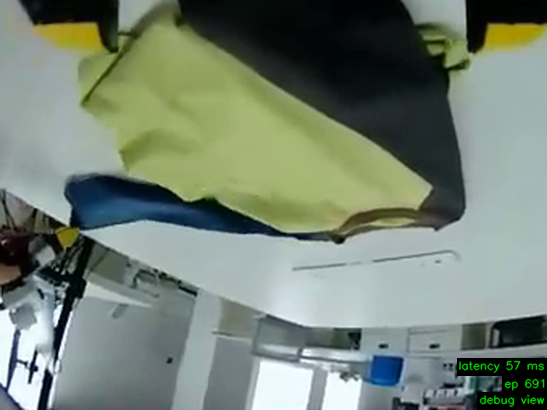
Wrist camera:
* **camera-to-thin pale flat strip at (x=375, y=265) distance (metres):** 0.526
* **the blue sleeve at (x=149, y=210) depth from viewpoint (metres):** 0.449
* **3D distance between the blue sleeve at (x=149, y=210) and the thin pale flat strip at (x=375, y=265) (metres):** 0.356
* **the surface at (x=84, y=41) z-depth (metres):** 0.091
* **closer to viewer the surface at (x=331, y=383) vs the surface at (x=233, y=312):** surface at (x=233, y=312)
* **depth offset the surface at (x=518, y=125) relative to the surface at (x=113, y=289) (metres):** -1.906
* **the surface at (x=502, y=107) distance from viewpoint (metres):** 0.196
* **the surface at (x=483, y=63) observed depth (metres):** 0.171
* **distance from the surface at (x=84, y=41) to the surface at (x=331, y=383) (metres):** 7.536
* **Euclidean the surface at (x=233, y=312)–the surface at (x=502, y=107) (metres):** 4.251
